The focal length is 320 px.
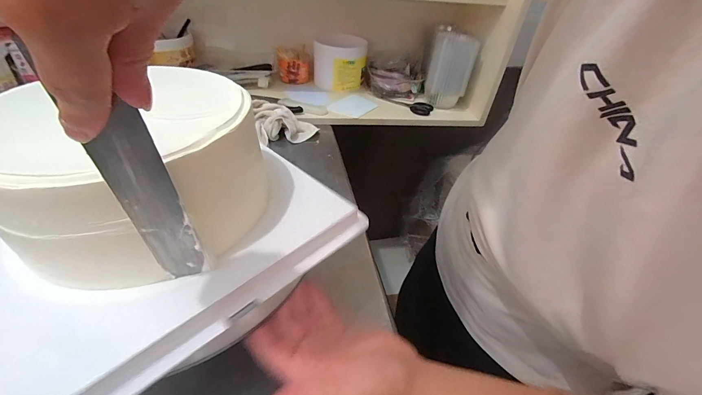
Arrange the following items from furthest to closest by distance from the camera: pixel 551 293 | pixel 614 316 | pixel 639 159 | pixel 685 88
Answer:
pixel 551 293 → pixel 614 316 → pixel 639 159 → pixel 685 88

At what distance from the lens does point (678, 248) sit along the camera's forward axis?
162 mm

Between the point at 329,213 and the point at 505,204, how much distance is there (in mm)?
164

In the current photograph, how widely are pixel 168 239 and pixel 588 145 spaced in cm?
28.4

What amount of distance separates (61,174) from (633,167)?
32.5 cm

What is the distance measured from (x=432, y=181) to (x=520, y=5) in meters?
0.645

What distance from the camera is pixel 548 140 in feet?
0.716

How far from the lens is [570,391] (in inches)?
13.61

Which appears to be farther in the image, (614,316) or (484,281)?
(484,281)

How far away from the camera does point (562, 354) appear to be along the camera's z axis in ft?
1.112

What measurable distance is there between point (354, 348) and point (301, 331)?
0.045 m

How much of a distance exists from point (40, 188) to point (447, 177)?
110.9 centimetres

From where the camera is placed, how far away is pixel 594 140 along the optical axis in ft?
0.672

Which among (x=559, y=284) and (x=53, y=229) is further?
(x=559, y=284)

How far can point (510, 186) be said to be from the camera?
286 millimetres

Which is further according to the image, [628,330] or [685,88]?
[628,330]

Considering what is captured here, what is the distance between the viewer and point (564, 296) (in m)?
0.272

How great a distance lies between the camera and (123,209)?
191 millimetres

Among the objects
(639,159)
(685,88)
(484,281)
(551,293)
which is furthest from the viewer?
(484,281)

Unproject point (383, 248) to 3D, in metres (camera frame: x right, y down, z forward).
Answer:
(0.151, 0.234, 1.466)

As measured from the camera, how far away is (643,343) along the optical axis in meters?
0.184

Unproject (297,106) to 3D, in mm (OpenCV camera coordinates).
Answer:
(-127, -218, 758)

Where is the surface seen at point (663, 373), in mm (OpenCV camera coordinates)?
(170, 96, 173)
